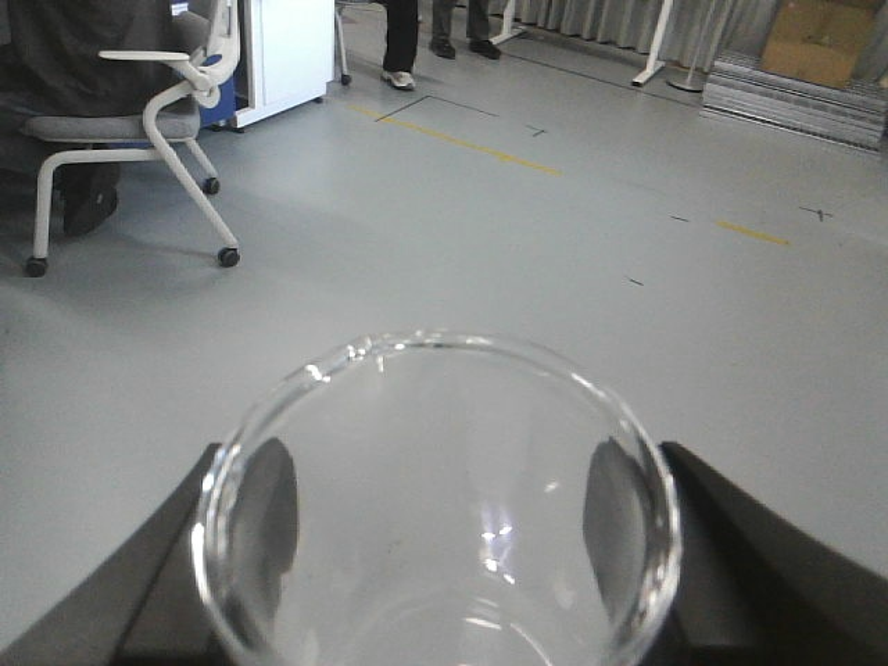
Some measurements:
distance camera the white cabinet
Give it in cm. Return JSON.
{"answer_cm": 297.4}
